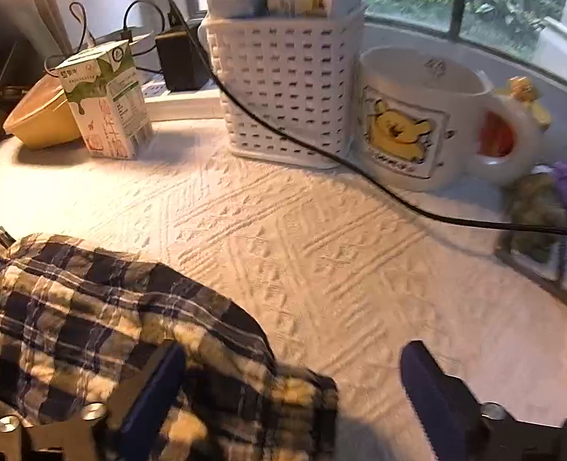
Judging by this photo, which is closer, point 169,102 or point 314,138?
point 314,138

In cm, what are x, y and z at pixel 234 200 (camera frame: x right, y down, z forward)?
(-3.5, -2.2, 22.8)

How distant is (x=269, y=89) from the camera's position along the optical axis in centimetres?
20.6

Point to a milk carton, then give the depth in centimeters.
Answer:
(106, 104), 23.5 centimeters

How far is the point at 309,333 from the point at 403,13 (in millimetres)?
1848

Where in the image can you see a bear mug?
[423,119]

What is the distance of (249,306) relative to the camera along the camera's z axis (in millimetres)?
173

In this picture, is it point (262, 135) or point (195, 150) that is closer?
point (262, 135)

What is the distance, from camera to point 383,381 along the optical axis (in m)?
0.14

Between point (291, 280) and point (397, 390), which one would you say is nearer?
point (397, 390)

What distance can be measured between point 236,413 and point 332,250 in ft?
0.38

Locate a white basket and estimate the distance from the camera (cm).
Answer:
(286,93), 20.4 cm

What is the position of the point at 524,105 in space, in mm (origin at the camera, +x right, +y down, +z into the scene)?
(164, -91, 166)

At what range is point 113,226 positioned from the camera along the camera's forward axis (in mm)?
221

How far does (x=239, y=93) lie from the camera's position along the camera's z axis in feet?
0.70

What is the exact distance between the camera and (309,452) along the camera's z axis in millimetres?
90

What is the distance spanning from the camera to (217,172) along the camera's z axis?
0.25m

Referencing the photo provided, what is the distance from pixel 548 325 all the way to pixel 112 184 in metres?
0.34

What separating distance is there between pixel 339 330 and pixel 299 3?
185 mm

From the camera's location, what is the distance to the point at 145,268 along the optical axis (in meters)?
0.16
